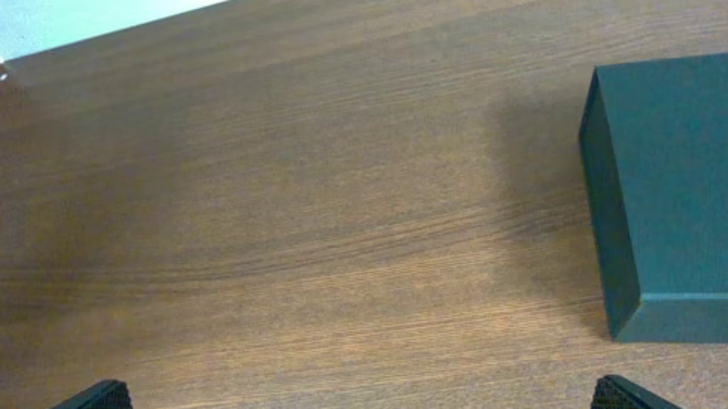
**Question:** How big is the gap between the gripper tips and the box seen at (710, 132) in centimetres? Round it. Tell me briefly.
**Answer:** 32cm from the fingertips.

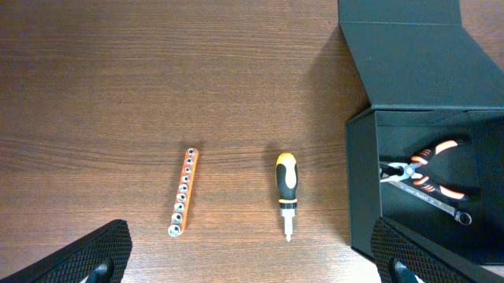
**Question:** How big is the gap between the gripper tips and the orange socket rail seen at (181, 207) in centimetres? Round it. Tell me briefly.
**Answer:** 27cm from the fingertips.

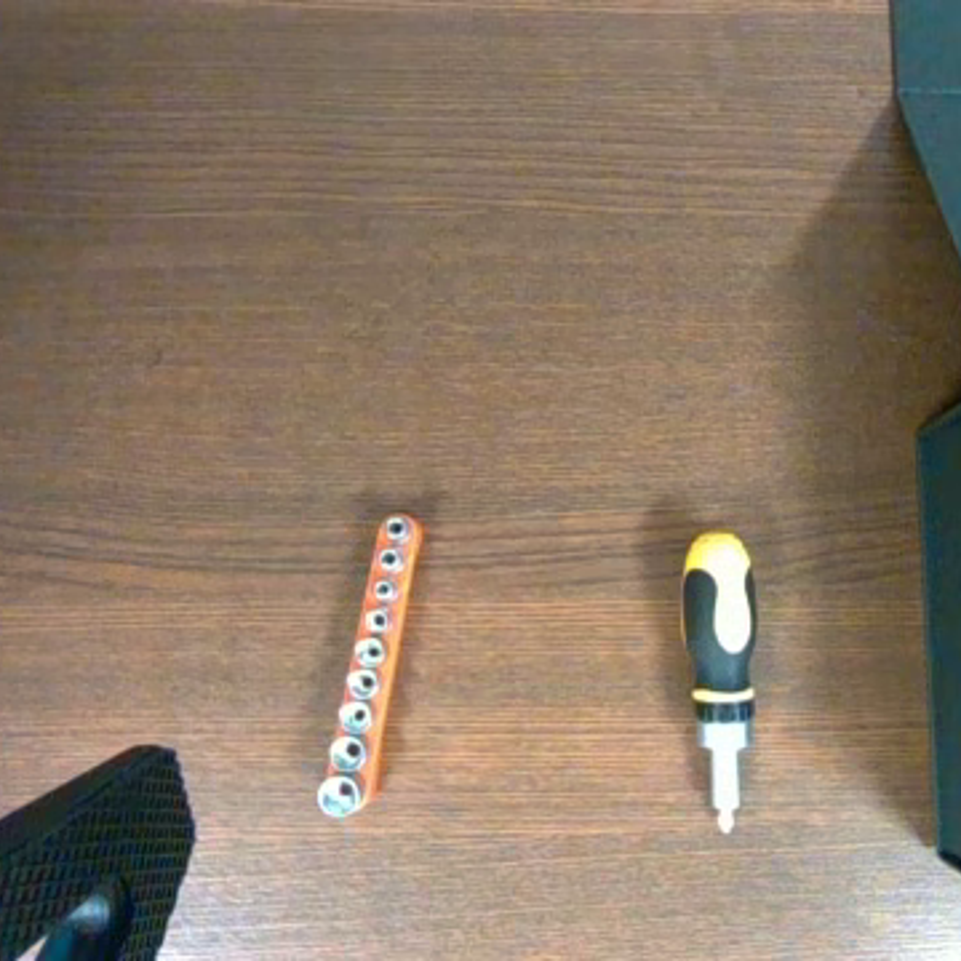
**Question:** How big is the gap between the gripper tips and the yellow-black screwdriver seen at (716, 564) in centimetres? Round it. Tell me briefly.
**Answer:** 25cm from the fingertips.

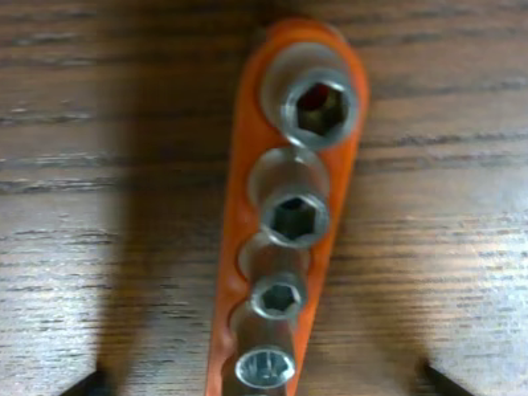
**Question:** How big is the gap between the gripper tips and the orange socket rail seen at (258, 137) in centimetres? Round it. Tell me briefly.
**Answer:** 6cm from the fingertips.

